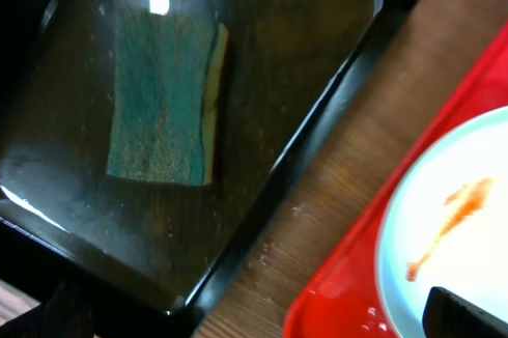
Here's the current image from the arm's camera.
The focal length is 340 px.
TCP lateral offset to the black metal tray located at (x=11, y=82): left 0.152 m
fingers to the black metal tray forward along the tool axis: 0.143 m
the black metal tray offset above or below gripper aim (wrist camera): up 0.040 m
